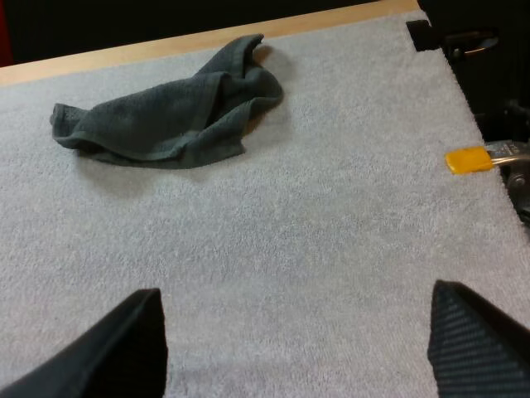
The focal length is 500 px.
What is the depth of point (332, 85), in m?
0.54
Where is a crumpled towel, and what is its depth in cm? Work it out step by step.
Pixel: (166, 121)
Edges: (78, 154), (277, 82)
Span in the image = sqrt((277 - 78)^2 + (154 - 82)^2) = 212 px
Actual span: about 22.1 cm
Depth = focal length * actual span / span in the image = 500 * 22.1 / 212 = 52.1 cm
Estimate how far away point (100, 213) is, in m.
0.45
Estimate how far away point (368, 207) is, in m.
0.41
